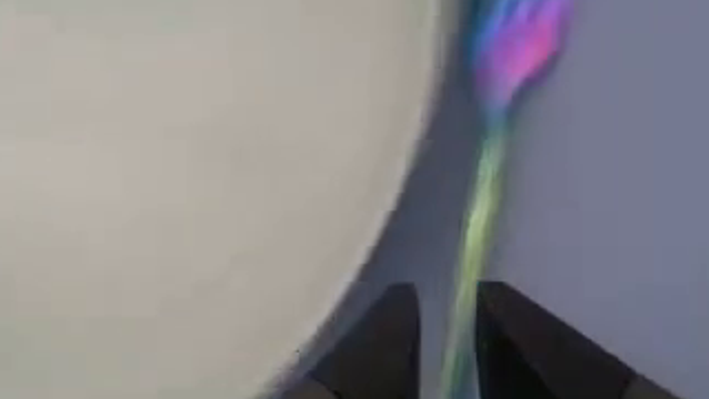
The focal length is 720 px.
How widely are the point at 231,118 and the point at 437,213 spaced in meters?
0.066

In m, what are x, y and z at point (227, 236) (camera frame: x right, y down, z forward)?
(-0.034, 0.010, 0.195)

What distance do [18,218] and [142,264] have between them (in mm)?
50

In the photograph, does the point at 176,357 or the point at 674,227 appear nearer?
the point at 674,227

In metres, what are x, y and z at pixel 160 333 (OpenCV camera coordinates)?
(-0.052, 0.036, 0.194)

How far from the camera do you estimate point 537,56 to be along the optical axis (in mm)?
181

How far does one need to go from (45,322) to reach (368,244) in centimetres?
10.2

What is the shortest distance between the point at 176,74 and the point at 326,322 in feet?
0.300

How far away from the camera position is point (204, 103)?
0.210 meters

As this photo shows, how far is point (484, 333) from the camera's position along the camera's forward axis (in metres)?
0.096

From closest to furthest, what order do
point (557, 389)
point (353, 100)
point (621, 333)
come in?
point (557, 389), point (621, 333), point (353, 100)

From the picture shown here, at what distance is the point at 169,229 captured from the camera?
20.4 centimetres

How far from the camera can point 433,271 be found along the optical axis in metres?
0.179

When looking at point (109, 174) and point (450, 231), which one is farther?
point (109, 174)

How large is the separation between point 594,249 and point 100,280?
13.6 centimetres

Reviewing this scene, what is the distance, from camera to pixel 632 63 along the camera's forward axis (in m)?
0.174

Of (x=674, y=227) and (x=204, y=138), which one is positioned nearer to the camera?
(x=674, y=227)

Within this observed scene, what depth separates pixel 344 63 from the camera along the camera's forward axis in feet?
0.627

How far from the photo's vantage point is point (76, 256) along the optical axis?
0.213 meters

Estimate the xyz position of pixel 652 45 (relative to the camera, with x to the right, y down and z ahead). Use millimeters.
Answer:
(73, -38, 173)

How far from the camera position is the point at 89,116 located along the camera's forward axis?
223 millimetres

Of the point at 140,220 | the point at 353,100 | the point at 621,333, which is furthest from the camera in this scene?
the point at 140,220

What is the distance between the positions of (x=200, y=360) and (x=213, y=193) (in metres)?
0.045
